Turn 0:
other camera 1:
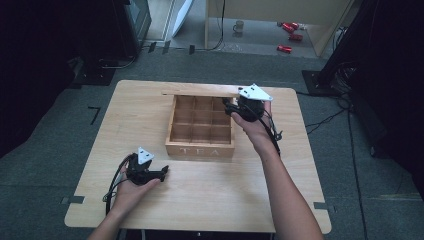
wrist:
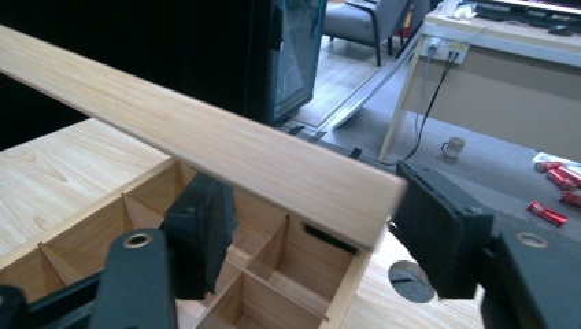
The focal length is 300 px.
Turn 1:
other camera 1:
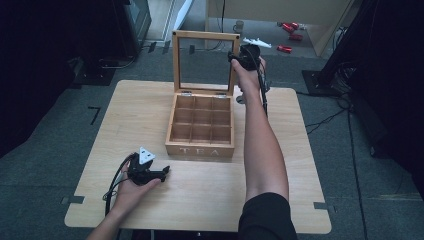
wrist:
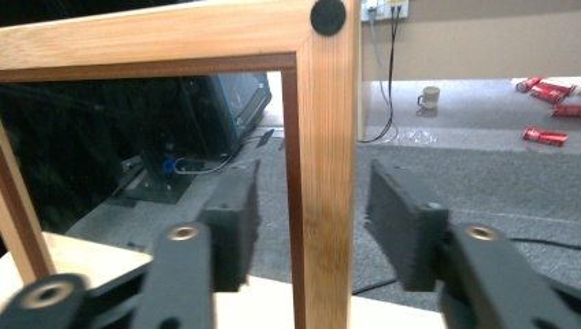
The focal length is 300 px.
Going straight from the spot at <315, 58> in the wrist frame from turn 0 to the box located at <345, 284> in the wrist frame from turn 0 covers 199 centimeters.
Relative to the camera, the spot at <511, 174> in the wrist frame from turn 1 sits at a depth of 123 centimeters.
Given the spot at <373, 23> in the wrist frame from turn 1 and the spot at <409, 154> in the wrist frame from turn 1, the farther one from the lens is the spot at <409, 154> in the wrist frame from turn 1.
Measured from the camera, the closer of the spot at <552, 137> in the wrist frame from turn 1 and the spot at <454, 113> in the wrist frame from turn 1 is the spot at <552, 137> in the wrist frame from turn 1.
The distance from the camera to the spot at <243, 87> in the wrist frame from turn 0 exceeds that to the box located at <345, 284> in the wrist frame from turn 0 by 115 centimeters.
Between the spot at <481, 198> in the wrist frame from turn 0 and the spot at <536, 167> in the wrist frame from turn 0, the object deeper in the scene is the spot at <536, 167> in the wrist frame from turn 0.
